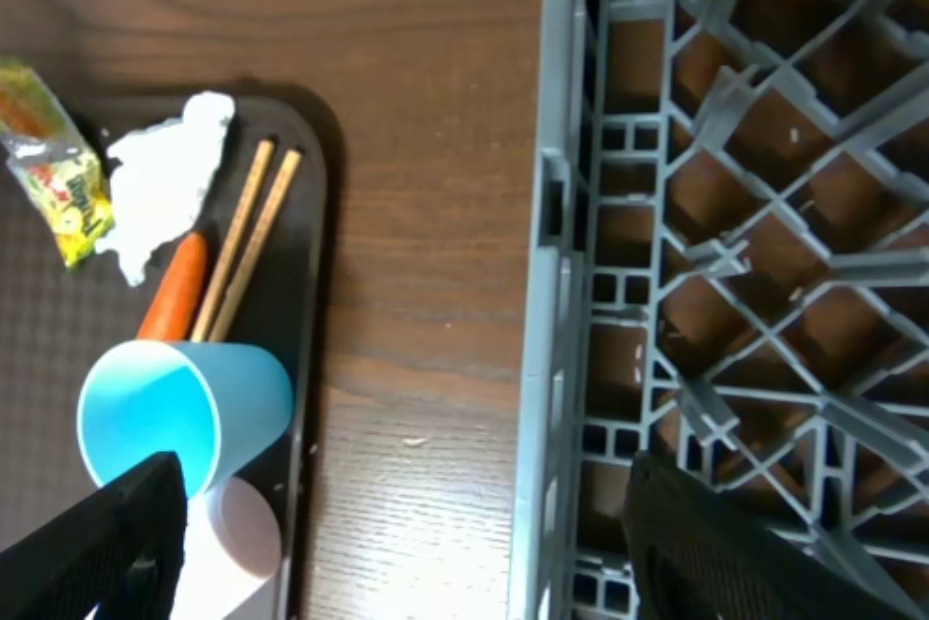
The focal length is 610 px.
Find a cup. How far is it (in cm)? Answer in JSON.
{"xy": [188, 398], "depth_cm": 32.3}
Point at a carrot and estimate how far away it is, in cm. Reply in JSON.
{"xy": [178, 293], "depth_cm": 33.5}
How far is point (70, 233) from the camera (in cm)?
38.0
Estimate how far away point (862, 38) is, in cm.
24.2
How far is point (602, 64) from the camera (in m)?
0.27
